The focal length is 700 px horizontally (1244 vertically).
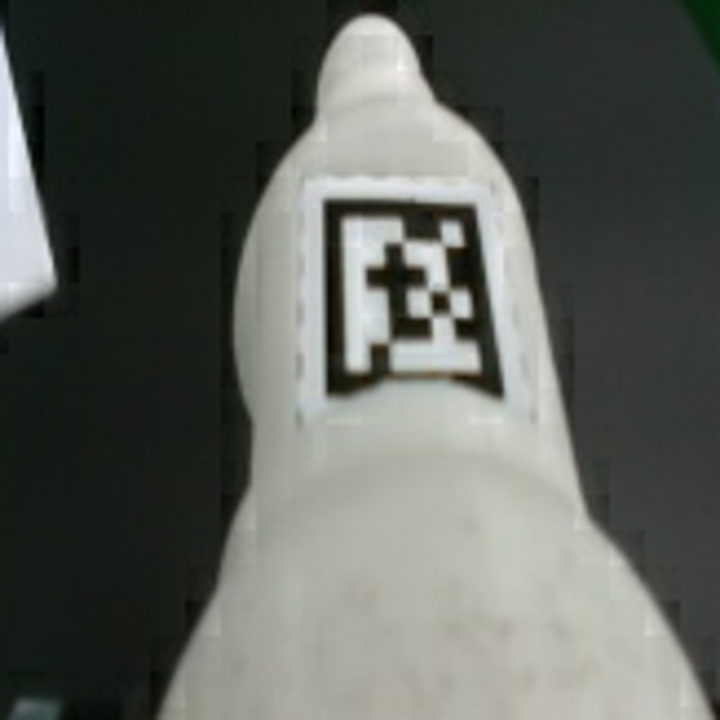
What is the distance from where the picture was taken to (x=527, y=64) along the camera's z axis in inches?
10.37

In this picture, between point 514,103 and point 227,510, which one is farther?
point 514,103

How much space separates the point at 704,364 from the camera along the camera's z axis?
0.23m

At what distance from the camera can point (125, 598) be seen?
0.596 feet

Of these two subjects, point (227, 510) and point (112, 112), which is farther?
point (112, 112)

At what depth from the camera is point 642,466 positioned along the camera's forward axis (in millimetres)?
214

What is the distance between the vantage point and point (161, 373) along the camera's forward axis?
0.20 metres

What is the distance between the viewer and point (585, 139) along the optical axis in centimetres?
25.5

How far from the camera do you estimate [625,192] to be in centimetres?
24.9

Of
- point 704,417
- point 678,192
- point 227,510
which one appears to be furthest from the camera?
point 678,192

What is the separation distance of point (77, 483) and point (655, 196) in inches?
7.84

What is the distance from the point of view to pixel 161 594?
0.18 metres

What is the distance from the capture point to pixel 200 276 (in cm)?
21.6

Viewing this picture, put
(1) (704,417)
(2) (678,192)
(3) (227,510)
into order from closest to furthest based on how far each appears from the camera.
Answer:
(3) (227,510) < (1) (704,417) < (2) (678,192)

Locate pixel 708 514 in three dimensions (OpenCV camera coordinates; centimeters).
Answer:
(10.6, 2.6, 21.1)

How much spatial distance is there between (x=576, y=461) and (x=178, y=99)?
0.15m

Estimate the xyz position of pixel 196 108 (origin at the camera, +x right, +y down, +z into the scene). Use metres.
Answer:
(-0.055, -0.048, 0.237)

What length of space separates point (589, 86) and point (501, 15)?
3.7cm

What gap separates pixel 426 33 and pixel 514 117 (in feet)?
0.12

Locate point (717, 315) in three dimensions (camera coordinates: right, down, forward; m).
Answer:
(0.121, -0.008, 0.236)

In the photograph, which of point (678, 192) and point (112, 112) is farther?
point (678, 192)

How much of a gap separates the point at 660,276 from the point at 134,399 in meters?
0.17

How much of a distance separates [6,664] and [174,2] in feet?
0.46
